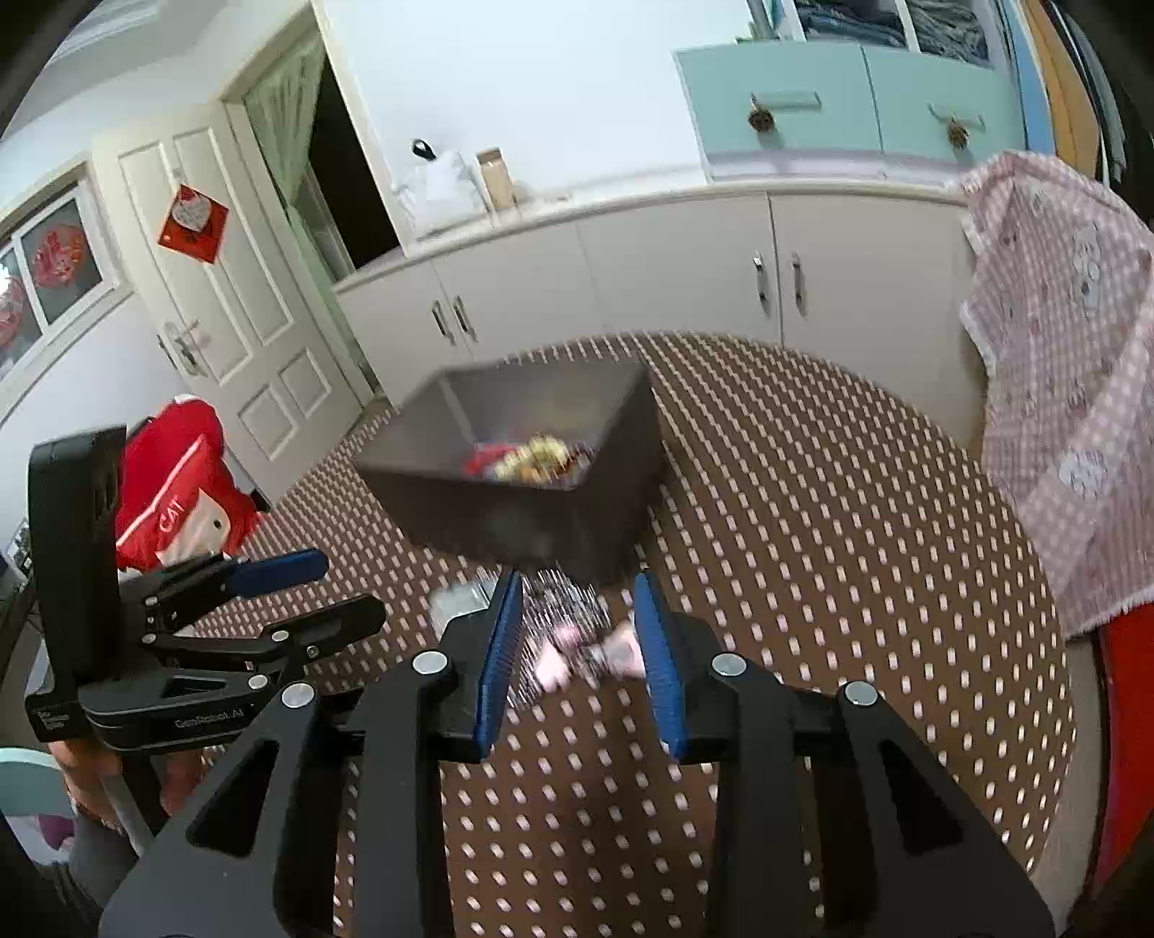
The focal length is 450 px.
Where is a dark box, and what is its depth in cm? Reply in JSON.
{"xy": [578, 529], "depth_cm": 17.4}
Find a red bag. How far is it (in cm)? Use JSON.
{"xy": [190, 473], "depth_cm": 69.9}
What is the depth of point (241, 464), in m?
1.46
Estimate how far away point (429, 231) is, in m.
1.21
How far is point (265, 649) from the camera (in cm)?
11.7
